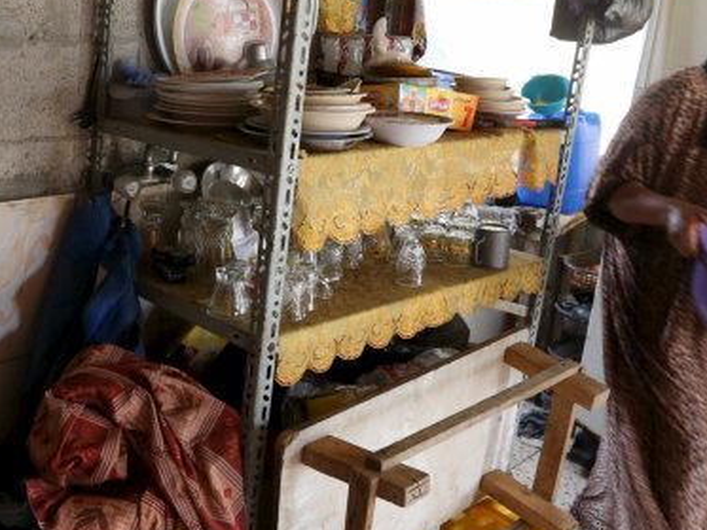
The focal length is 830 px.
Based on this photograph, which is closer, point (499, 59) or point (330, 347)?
point (330, 347)

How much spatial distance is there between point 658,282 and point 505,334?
34cm

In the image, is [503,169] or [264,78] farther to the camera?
[503,169]

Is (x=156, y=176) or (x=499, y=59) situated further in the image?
(x=499, y=59)

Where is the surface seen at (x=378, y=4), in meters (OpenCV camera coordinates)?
(0.05, -0.63, 2.03)

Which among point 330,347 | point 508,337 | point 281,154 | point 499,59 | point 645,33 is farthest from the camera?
point 499,59

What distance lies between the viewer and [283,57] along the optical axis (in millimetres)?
1212

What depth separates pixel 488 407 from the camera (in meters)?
1.68

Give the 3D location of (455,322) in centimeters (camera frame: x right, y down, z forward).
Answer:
(22, 13, 205)

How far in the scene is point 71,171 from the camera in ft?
5.15

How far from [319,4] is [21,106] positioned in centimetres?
58

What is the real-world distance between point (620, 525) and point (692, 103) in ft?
3.41

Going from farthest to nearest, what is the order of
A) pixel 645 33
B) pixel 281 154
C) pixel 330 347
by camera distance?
pixel 645 33 → pixel 330 347 → pixel 281 154

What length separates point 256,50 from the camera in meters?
1.73

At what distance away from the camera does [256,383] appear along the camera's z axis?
137 centimetres

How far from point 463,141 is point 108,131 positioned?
0.68 metres

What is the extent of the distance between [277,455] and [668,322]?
3.17ft

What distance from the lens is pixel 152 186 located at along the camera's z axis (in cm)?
160

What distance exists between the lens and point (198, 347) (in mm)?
1692

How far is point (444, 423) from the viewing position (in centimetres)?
157

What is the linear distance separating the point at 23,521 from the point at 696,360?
1.45 metres

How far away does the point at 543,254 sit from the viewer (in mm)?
2060

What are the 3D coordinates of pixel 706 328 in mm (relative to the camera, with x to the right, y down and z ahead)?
(721, 130, 1945)
